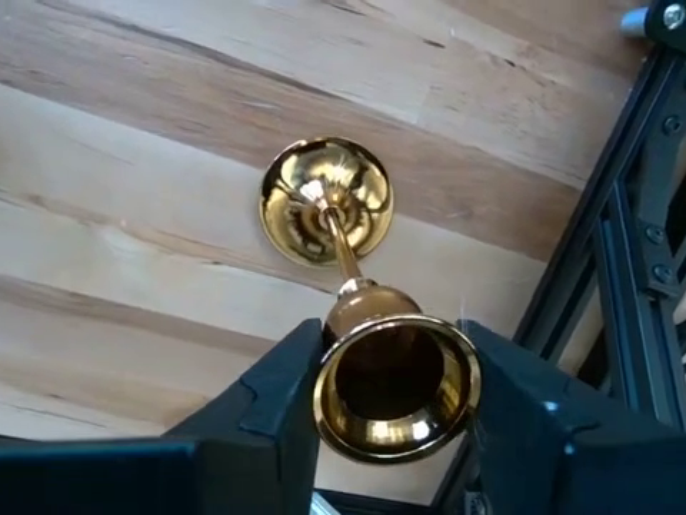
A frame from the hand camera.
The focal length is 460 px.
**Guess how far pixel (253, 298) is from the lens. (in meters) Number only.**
0.241

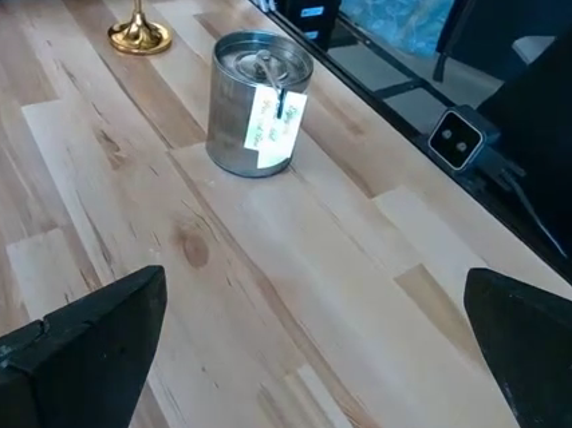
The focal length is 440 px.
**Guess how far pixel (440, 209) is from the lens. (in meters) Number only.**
0.387

